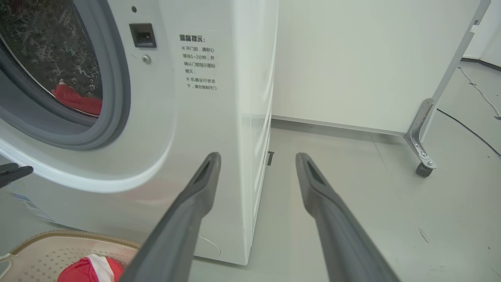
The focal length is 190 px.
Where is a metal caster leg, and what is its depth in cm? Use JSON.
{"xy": [427, 167], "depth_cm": 61.9}
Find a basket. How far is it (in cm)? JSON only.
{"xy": [54, 249], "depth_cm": 34.5}
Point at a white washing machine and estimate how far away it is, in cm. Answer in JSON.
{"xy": [192, 87], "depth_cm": 17.3}
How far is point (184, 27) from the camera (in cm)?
14.5
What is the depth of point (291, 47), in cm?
64.2
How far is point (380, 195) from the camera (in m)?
0.588
